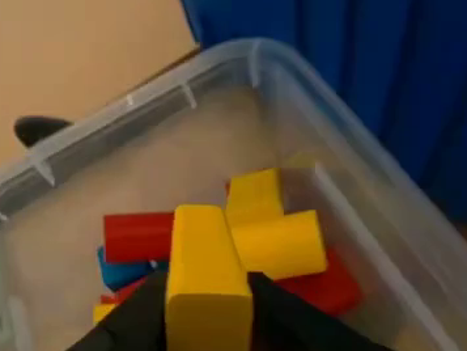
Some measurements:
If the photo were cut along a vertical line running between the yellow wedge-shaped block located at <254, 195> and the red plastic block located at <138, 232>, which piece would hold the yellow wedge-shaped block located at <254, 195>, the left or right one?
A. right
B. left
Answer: A
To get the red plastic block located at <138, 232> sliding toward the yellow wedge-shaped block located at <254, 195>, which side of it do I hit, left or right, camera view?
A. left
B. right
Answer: A
